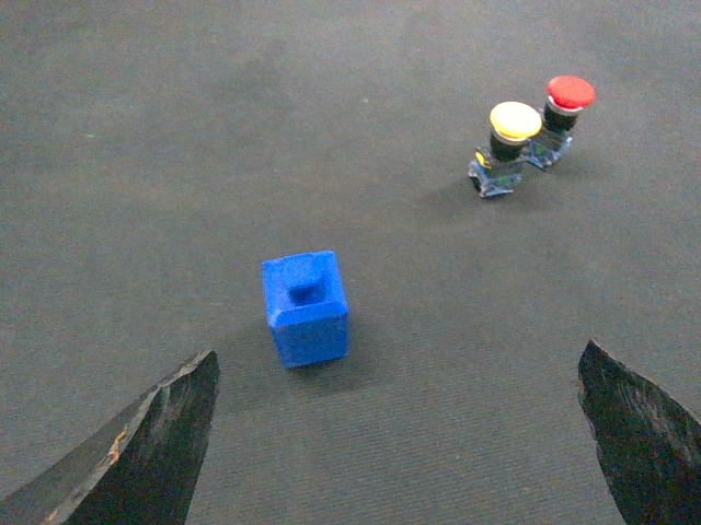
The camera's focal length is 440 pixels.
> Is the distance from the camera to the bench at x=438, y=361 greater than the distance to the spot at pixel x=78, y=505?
yes
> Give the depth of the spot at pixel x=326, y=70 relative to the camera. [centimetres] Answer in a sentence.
From the lens, the spot at pixel x=326, y=70 is about 51.5 cm away.
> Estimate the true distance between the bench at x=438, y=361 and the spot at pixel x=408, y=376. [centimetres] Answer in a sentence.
A straight line from the bench at x=438, y=361 to the spot at pixel x=408, y=376 would be 2.5 cm long.
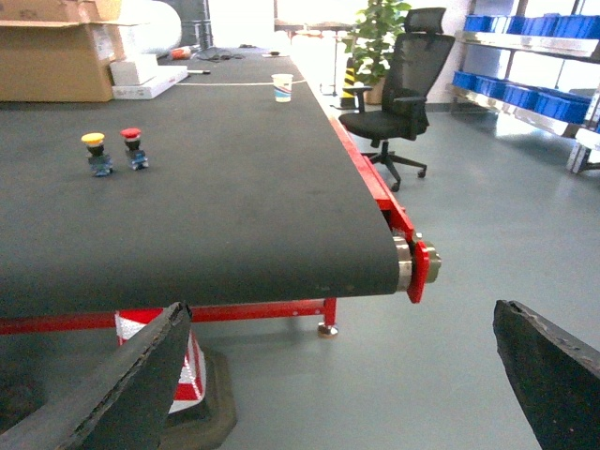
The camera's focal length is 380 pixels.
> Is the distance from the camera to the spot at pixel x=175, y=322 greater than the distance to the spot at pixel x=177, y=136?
no
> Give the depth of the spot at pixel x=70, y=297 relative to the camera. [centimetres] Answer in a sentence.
From the lens, the spot at pixel x=70, y=297 is about 49.8 cm away.
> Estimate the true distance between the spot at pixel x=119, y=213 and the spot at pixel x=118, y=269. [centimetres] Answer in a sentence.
A straight line from the spot at pixel x=119, y=213 to the spot at pixel x=118, y=269 would be 15.8 cm long.
